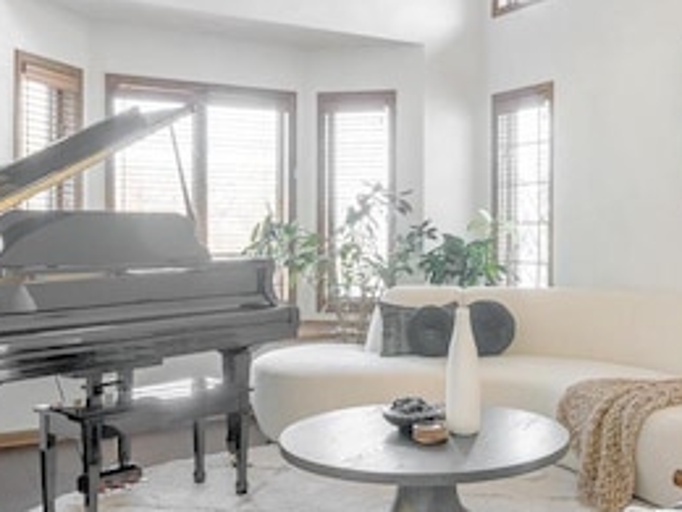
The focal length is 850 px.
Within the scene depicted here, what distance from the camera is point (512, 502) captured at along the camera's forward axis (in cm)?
368

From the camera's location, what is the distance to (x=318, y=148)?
6588mm

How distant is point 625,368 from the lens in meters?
4.45

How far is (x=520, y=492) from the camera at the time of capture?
3.83 meters

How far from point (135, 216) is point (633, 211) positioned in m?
2.92

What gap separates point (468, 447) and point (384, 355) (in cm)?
209

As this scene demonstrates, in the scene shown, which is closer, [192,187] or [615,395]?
[615,395]

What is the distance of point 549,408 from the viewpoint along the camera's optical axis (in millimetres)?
4083

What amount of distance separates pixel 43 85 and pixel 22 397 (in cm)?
188

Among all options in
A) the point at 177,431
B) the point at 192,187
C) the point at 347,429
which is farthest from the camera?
the point at 192,187

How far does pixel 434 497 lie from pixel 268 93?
4114 mm

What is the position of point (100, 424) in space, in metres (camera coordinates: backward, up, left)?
(-3.54, -0.66, 0.92)

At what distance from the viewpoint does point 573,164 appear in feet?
18.4

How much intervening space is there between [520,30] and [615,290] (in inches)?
85.4

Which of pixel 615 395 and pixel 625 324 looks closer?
pixel 615 395

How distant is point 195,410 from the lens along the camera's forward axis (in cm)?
381

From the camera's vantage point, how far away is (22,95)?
5343mm

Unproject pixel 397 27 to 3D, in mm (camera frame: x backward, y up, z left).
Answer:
(-6166, 1648, -429)

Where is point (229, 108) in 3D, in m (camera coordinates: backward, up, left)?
(-6.38, 1.07, 0.77)

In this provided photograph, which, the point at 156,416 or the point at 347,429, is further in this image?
the point at 156,416

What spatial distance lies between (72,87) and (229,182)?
3.99 ft

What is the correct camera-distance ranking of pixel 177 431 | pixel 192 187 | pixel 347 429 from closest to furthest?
pixel 347 429 → pixel 177 431 → pixel 192 187

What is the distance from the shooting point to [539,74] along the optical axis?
19.4 ft
